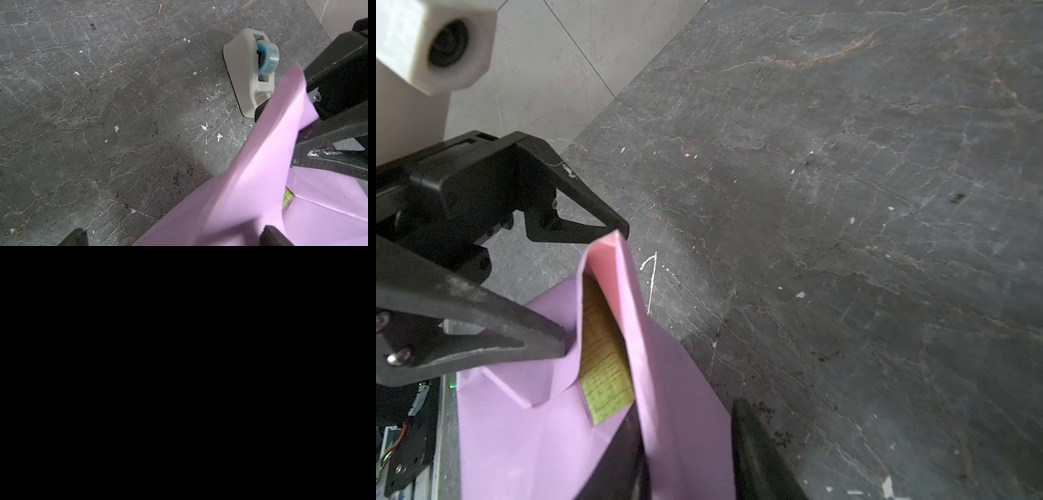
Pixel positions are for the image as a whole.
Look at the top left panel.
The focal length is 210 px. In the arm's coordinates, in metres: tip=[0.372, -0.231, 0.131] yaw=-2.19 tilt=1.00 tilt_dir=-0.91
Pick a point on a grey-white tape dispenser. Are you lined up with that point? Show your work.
Grey-white tape dispenser: pixel (250, 72)
Where the gripper would land, going straight down: (120, 240)
Error right in the image ≈ 0.154 m
Error up in the image ≈ 0.193 m
Image right, in the arm's axes = (cos(yaw), sin(yaw)) = (cos(-2.19), sin(-2.19)) = (-0.580, -0.814)
Image up, in the arm's axes = (-sin(yaw), cos(yaw)) = (0.814, -0.580)
Move = error right * image right + error up * image up = 0.154 * (-0.580, -0.814) + 0.193 * (0.814, -0.580) = (0.068, -0.237) m
New position = tip + move = (0.372, -0.231) + (0.068, -0.237) = (0.440, -0.468) m
Length of the move = sqrt(0.068^2 + (-0.237)^2) = 0.247 m
Lined up (within 0.02 m)? 0.247 >= 0.02, so no
